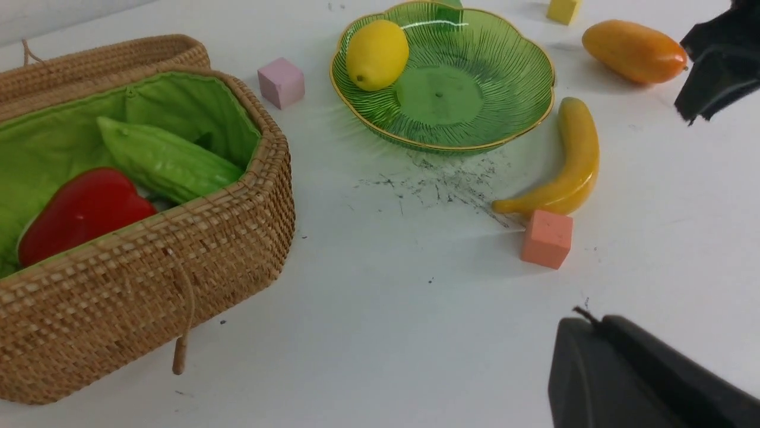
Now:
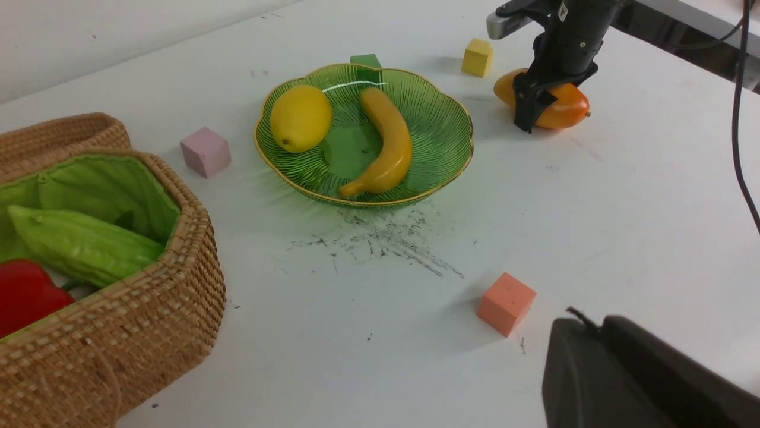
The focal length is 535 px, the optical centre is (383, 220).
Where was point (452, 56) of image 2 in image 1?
[537, 2]
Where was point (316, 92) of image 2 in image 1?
[395, 28]
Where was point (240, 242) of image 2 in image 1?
[309, 175]
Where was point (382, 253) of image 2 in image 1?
[449, 199]
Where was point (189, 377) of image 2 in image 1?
[256, 298]
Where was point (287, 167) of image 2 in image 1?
[360, 105]
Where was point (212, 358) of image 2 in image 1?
[279, 283]
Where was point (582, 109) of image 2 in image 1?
[678, 63]
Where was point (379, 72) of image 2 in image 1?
[459, 12]
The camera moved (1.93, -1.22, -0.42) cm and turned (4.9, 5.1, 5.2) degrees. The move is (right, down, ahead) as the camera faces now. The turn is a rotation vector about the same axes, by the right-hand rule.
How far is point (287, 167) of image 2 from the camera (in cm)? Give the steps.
In image 1: (360, 105)
Lens distortion: small
With the camera's turn undone = (360, 105) rotated by (-4.9, -5.1, -5.2) degrees = (304, 156)
Shift in x = 304 - 287 = 17 px
Pixels from centre = 304 - 383 = -79 px
Depth = (focal length · move right - pixels from centre · move ahead) / shift = (535 · 1.93 - (-79) · (-0.42)) / 17 = (1032.55 - 33.18) / 17 = 999.37 / 17 = 58.8 cm
